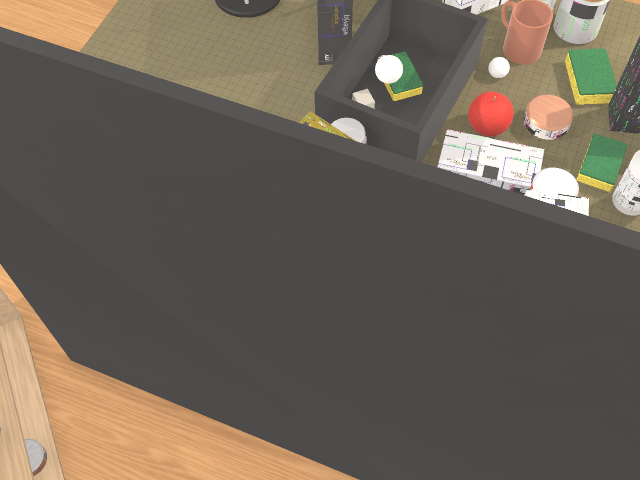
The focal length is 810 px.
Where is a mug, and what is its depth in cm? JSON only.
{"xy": [522, 36], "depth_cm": 152.3}
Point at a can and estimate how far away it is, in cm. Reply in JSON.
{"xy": [548, 117], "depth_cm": 146.9}
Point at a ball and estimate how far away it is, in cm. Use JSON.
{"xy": [499, 67], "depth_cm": 153.2}
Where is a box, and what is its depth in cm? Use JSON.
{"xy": [491, 160], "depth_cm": 141.8}
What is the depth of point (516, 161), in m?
1.416
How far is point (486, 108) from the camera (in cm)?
143.6
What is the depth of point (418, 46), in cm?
160.4
